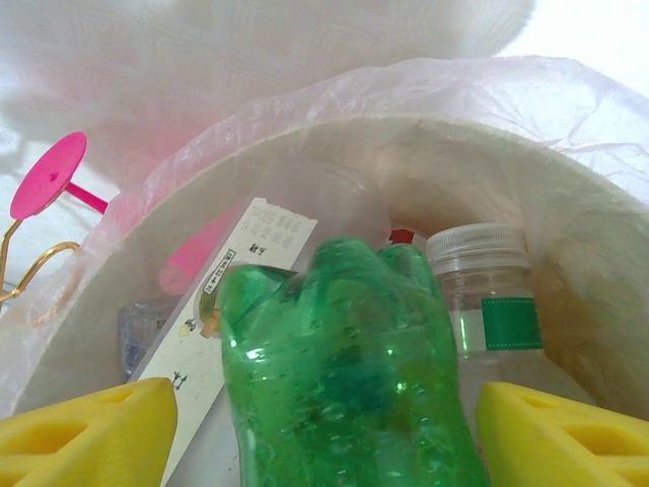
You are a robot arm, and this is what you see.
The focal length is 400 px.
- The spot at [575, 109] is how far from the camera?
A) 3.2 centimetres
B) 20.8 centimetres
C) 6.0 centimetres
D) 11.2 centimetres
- D)
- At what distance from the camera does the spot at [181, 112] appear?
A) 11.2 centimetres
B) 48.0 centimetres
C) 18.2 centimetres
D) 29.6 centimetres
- D)
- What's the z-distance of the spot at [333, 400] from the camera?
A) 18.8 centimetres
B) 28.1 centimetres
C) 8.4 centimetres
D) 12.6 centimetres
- C)
